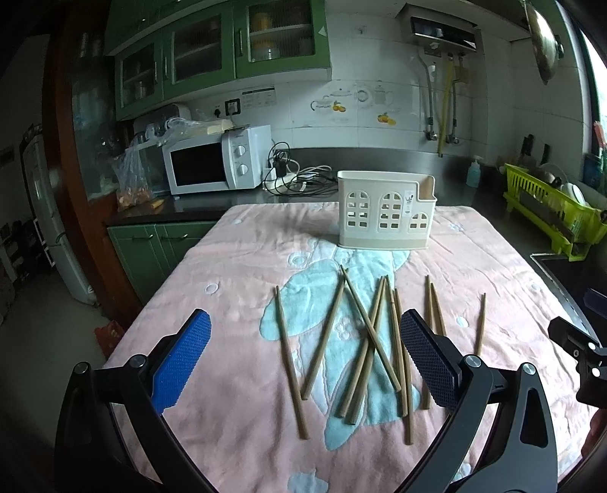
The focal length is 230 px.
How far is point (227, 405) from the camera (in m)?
0.200
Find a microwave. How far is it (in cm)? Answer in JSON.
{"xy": [216, 161], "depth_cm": 84.5}
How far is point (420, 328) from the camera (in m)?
0.087
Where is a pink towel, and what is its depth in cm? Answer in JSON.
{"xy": [243, 288], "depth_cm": 37.4}
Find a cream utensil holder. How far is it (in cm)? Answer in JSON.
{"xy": [387, 211], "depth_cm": 41.2}
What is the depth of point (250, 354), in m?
0.263
